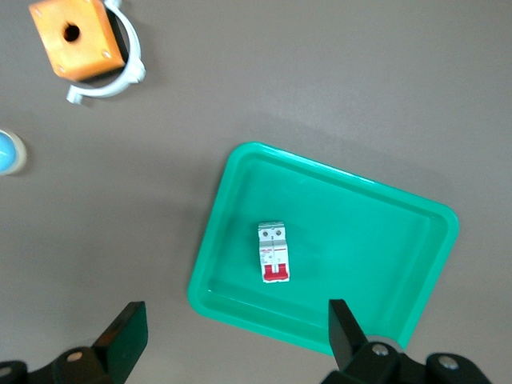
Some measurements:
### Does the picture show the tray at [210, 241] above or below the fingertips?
Above

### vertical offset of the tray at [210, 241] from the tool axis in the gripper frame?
Down by 3.7 centimetres

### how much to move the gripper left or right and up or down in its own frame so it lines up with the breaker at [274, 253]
Right by 3.3 centimetres, down by 4.1 centimetres

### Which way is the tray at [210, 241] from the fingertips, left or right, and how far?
Left by 5.3 centimetres

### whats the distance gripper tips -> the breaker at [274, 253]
22.7 centimetres

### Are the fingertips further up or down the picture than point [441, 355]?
Up

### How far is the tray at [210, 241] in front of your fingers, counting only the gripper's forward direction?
26.3 centimetres

